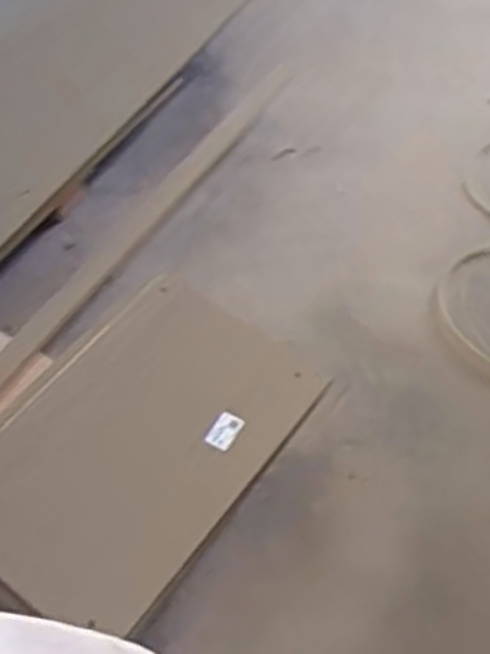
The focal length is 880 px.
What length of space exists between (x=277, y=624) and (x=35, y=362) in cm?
60.3

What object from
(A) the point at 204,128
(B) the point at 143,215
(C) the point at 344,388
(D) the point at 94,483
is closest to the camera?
(D) the point at 94,483

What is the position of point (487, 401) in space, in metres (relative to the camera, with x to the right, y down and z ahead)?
(0.454, 0.138, 1.643)

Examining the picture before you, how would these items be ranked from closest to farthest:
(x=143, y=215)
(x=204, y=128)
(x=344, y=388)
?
1. (x=344, y=388)
2. (x=143, y=215)
3. (x=204, y=128)

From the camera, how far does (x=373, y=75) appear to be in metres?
2.074

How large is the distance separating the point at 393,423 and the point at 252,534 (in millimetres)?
330

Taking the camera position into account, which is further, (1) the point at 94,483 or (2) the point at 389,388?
(2) the point at 389,388

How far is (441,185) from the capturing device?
6.228 feet

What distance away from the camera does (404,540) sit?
1.540 metres

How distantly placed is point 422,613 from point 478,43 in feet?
4.638

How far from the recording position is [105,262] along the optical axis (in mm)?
1747

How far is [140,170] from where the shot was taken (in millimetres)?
2015

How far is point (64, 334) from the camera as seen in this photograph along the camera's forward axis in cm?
167.5

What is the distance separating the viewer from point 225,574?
147.8 centimetres

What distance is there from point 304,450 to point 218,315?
0.927 ft

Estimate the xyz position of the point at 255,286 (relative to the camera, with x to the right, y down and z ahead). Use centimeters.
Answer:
(2.2, -8.4, 181.1)

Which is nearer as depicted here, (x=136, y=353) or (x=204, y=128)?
(x=136, y=353)

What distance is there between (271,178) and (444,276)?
450 mm

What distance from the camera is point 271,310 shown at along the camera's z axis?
1.782 m

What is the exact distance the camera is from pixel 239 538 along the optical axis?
4.963ft

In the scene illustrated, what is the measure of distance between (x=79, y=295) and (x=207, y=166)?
16.48 inches

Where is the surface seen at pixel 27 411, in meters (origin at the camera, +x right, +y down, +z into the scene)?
(-0.348, 0.133, 1.469)

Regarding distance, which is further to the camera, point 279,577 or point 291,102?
point 291,102
